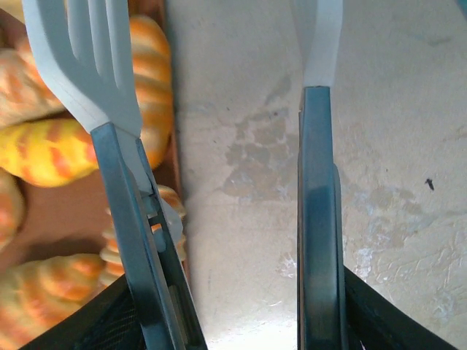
- If a spotlight crossed the photo starting at the left edge, would it light the bread @ [41, 292] after or before lighting the centre?
= before
- If the hand sits mid-frame, which side of it, left or right, has more room to spare because of the bread @ [41, 292]?
= right
- When the brown tray @ [67, 219] is dragged toward the photo's centre, which side of it leads, right or left?
= right
